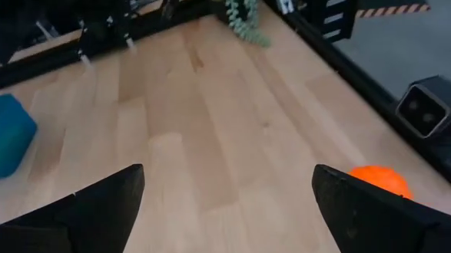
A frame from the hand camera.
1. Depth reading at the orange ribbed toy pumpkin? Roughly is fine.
21 cm
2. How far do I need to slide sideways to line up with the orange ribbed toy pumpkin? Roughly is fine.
13 cm to the right
